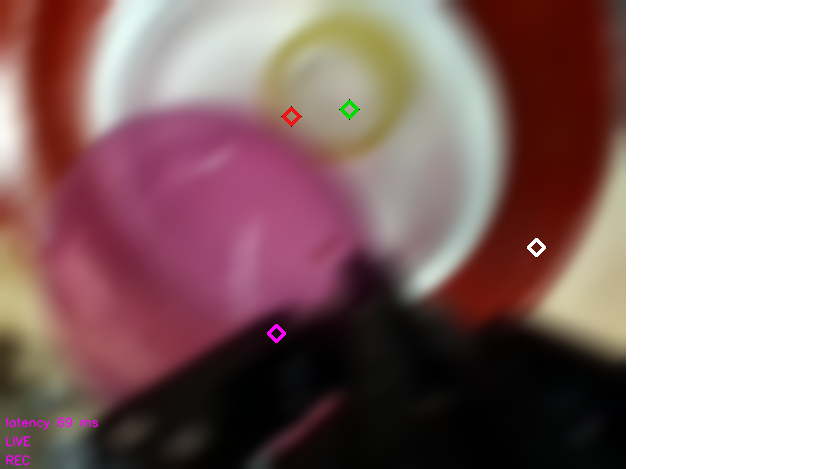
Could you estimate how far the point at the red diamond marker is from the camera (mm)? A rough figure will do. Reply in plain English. The camera is separated from the point at the red diamond marker by 175 millimetres.
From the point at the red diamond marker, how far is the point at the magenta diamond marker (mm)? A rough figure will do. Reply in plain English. The distance separating the point at the red diamond marker and the point at the magenta diamond marker is roughly 91 millimetres.
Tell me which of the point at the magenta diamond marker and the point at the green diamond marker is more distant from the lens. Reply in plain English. Of the two, the point at the magenta diamond marker and the point at the green diamond marker, the farther is the point at the green diamond marker.
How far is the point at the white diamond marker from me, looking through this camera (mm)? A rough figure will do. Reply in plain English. The point at the white diamond marker is at a depth of 182 millimetres.
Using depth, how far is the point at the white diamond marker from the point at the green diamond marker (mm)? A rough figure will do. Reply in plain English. The direct distance between the point at the white diamond marker and the point at the green diamond marker works out to 86 millimetres.
